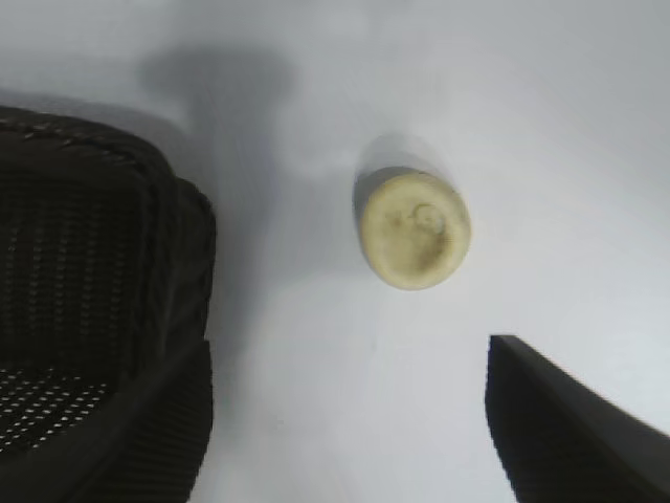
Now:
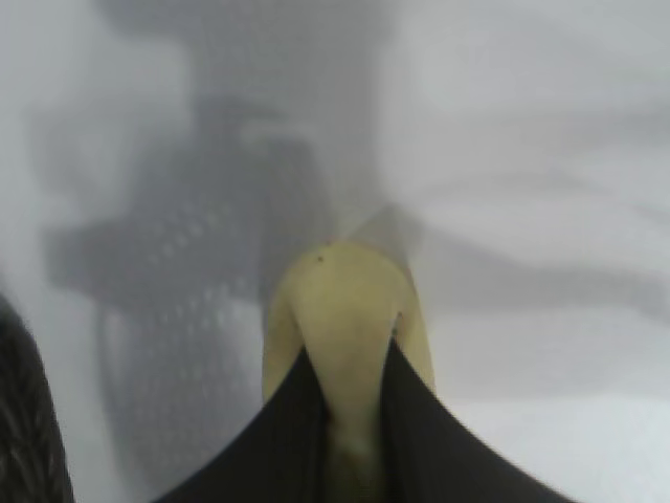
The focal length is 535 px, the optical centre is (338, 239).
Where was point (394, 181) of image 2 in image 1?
[441, 154]
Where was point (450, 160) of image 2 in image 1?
[469, 148]
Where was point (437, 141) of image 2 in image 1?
[464, 139]
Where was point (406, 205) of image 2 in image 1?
[445, 166]
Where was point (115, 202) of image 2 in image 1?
[287, 148]
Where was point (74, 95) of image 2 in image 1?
[280, 91]
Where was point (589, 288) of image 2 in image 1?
[522, 213]
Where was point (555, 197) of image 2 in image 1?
[513, 170]
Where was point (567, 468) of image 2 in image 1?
[502, 303]
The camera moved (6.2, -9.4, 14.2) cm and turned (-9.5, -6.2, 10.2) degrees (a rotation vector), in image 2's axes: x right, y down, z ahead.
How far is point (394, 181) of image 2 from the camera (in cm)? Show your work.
Match in image 1: (441, 154)
Lens distortion: small
Corrected for the turn = (441, 154) rotated by (9.5, 6.2, -10.2) degrees = (482, 33)
Shift in y = 33 - 181 = -148 px
Pixels from centre = 33 - 239 = -206 px
Depth = (focal length * move down - pixels from centre * move ahead) / shift = (535 * (-9.4) - (-206) * 14.2) / (-148) = (-5029 - (-2925.2)) / (-148) = -2103.8 / (-148) = 14.2 cm
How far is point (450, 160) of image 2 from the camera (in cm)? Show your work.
Match in image 1: (469, 148)
Lens distortion: small
Corrected for the turn = (469, 148) rotated by (9.5, 6.2, -10.2) degrees = (512, 19)
Shift in y = 19 - 160 = -141 px
Pixels from centre = 19 - 239 = -220 px
Depth = (focal length * move down - pixels from centre * move ahead) / shift = (535 * (-9.4) - (-220) * 14.2) / (-141) = (-5029 - (-3124)) / (-141) = -1905 / (-141) = 13.5 cm
